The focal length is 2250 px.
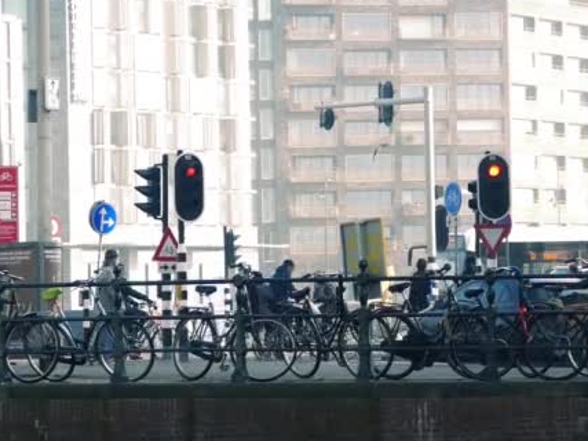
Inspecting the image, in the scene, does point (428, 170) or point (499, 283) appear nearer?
point (499, 283)

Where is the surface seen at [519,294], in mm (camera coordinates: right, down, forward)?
(2260, 737, 22510)

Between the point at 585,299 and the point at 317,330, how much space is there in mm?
2884

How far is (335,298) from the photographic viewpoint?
79.5 feet

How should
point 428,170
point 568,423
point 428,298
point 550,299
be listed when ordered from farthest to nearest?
point 428,170 → point 428,298 → point 550,299 → point 568,423

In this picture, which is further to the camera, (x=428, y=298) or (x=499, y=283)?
(x=428, y=298)

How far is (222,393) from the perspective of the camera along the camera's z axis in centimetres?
2007

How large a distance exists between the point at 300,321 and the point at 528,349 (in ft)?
7.87

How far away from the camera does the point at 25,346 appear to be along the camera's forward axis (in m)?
21.9

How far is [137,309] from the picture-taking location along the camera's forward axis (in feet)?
79.5

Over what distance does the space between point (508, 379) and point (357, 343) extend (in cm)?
148

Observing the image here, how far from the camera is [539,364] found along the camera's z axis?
2098cm

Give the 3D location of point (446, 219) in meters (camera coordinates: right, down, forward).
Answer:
(3.17, -0.01, 46.66)

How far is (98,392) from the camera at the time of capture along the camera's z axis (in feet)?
66.7

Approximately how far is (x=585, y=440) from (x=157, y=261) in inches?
506

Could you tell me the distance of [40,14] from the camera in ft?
99.2

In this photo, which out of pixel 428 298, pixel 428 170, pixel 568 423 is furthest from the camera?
pixel 428 170

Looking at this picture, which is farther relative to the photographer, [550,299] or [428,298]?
[428,298]

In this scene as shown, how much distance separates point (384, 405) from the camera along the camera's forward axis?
20.1m

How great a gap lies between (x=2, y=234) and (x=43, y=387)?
1359 cm

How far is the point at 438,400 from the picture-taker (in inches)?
786

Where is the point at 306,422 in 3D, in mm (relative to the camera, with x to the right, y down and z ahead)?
(111, 1806, 20152)

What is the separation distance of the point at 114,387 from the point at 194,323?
200cm
